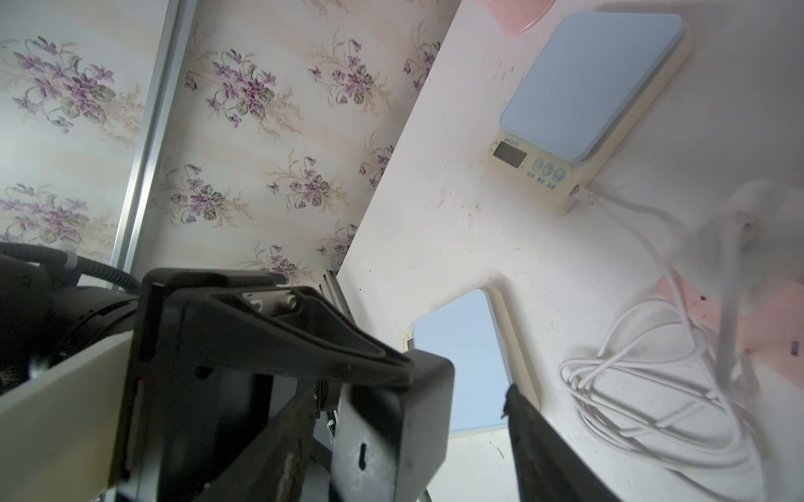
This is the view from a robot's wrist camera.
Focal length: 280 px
1. Estimate the straight-line distance from the gripper tips to the pale blue platform seen at <604, 51>. Reply in plain English.
My estimate: 0.340 metres.
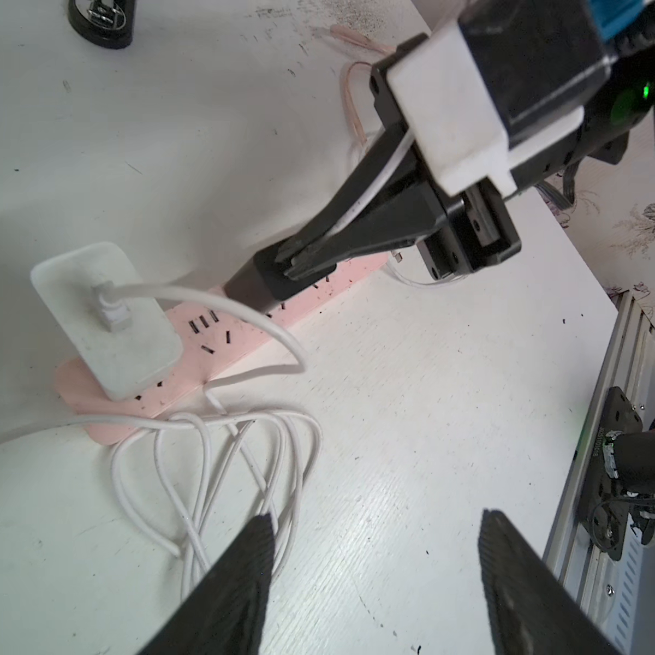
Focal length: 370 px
2. Estimate the straight-line distance from the gripper tips to the white adapter. Reply in plain English.
My estimate: 0.125 metres.
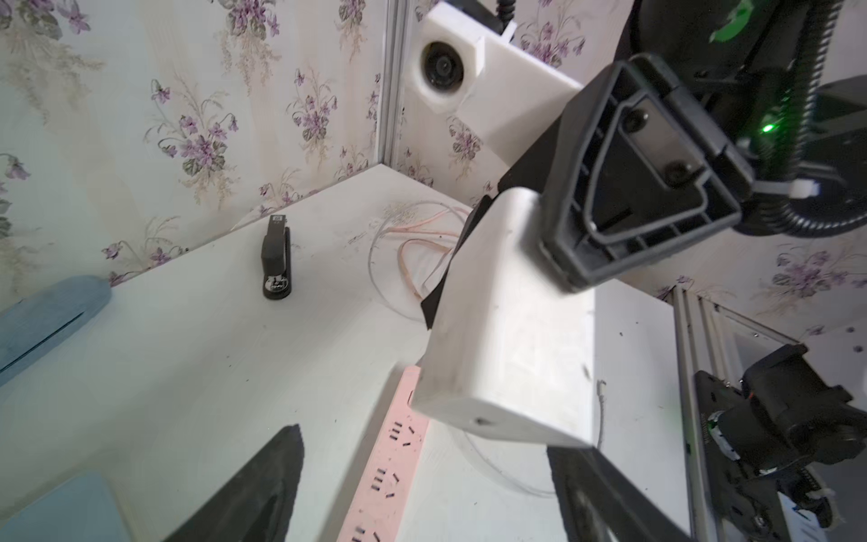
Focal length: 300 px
3. Estimate the straight-line distance from the gripper tips to the pink power strip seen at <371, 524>. Reply in plain English.
My estimate: 0.220 metres.
